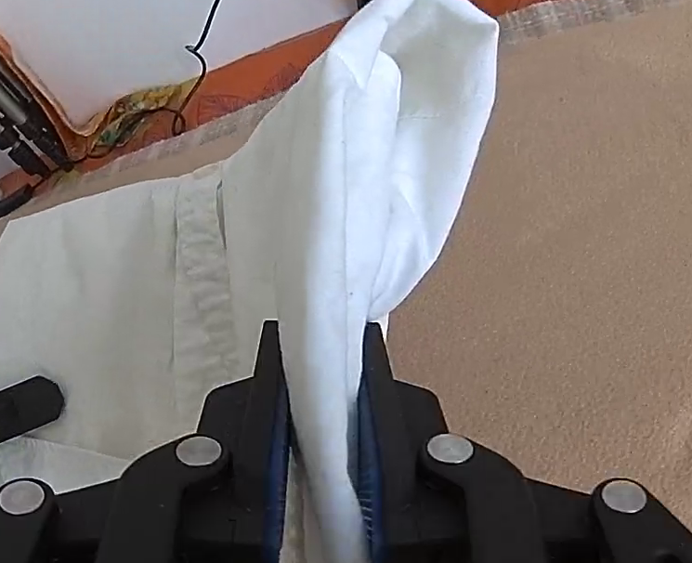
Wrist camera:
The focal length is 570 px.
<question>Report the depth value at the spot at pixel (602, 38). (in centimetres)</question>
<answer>29.3</answer>
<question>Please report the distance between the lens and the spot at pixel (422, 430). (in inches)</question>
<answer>3.5</answer>
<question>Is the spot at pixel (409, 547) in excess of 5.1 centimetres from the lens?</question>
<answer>yes</answer>
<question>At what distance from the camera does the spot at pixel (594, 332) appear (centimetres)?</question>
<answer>22.3</answer>
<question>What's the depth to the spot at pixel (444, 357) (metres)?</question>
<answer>0.250</answer>
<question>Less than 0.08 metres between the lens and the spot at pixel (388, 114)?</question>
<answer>no</answer>
